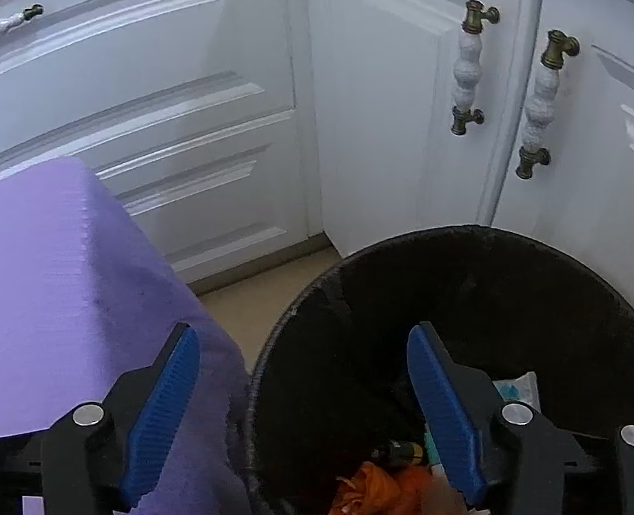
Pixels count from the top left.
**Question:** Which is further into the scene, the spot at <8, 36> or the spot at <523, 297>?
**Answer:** the spot at <8, 36>

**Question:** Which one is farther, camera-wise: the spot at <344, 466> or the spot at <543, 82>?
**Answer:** the spot at <344, 466>

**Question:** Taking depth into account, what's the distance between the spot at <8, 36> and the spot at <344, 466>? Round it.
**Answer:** 61 cm

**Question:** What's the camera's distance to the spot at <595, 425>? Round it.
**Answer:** 25 cm

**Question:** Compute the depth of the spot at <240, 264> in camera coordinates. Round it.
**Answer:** 86 cm

